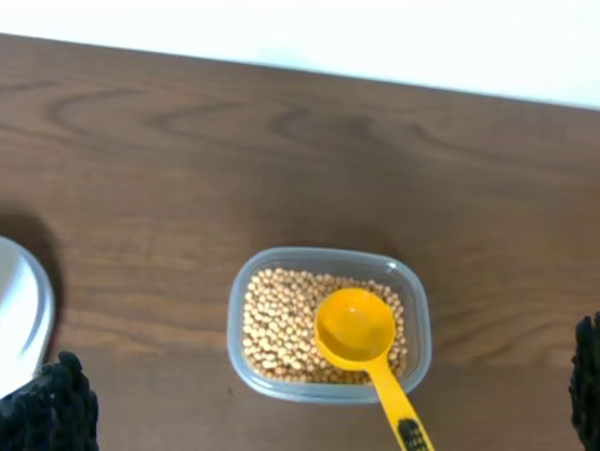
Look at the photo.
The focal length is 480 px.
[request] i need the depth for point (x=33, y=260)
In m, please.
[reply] 0.411 meters
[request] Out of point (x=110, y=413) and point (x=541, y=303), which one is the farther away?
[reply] point (x=541, y=303)
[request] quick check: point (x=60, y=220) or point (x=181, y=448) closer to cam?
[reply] point (x=181, y=448)
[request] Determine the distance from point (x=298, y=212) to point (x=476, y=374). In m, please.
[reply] 0.234 meters
